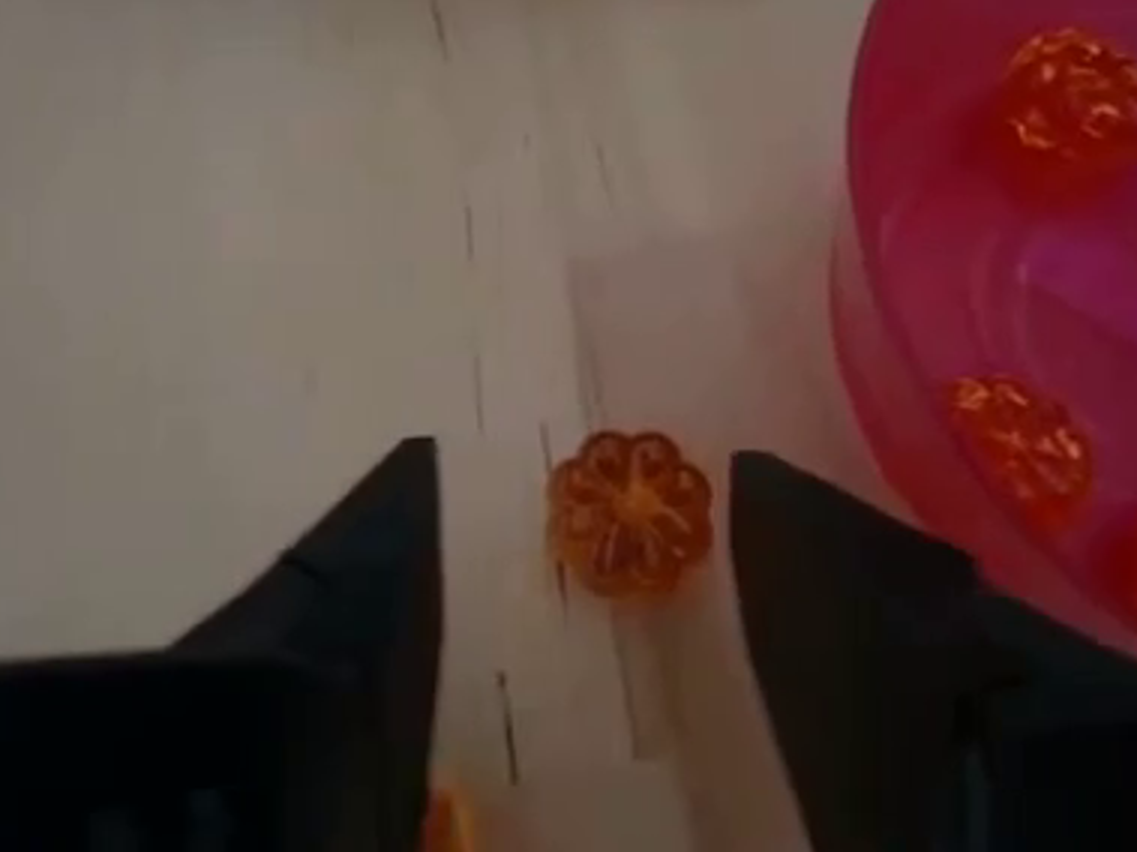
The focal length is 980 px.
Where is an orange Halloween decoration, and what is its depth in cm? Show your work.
Location: (628, 526)
Edge pixels: (631, 436), (631, 595)
Span in the image = 595 − 436 = 159 px
Physical span ≈ 2.1 cm
Depth = focal length × physical span ÷ span in the image = 980 × 2.1 ÷ 159 = 12.9 cm
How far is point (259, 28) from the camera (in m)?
0.169
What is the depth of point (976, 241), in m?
0.153
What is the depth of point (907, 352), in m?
0.137
